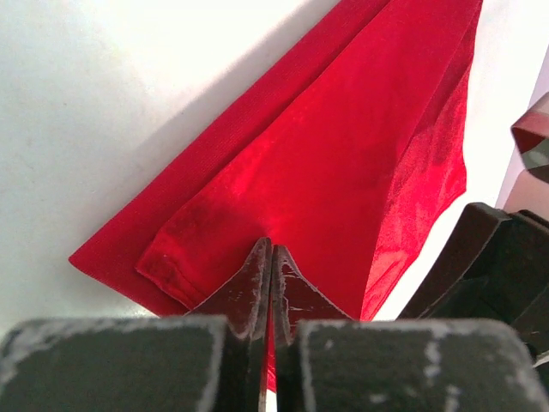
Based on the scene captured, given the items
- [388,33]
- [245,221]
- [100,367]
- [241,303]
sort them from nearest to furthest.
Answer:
[100,367], [241,303], [245,221], [388,33]

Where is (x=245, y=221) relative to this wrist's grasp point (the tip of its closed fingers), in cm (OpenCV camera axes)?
(-0.9, -1.3, -1.9)

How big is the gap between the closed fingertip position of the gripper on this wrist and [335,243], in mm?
54

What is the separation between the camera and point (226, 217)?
0.400 ft

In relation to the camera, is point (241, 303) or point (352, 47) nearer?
point (241, 303)

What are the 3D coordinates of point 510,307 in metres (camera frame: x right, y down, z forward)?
(0.115, 0.050, 0.177)

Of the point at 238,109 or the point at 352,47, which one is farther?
the point at 352,47

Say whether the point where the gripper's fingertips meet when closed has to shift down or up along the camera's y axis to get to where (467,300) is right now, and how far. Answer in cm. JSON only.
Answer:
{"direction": "down", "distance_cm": 3.1}

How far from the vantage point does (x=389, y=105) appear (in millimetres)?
182

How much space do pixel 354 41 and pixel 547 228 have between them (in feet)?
0.410

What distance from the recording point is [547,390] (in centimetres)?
16.2

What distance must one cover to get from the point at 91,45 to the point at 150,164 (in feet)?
0.106

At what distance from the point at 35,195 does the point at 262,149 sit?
6.7 cm

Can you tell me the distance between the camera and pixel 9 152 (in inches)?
2.98

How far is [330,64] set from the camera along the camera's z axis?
5.35 inches

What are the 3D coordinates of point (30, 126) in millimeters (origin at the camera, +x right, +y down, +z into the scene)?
(-51, -17, 77)

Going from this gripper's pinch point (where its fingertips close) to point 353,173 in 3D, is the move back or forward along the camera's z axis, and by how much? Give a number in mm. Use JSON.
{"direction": "forward", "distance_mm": 30}

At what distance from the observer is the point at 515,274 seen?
6.94 inches

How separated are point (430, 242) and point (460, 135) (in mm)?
115

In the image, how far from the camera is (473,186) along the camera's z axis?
0.404 metres

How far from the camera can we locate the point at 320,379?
31 mm

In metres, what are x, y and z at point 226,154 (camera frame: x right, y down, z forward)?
(-0.015, -0.016, 0.113)

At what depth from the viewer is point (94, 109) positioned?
0.278ft

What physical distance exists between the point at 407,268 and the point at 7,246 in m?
0.285

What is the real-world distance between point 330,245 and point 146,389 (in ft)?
0.536

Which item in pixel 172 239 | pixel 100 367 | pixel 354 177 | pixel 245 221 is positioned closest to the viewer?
pixel 100 367

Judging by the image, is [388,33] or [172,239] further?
[388,33]
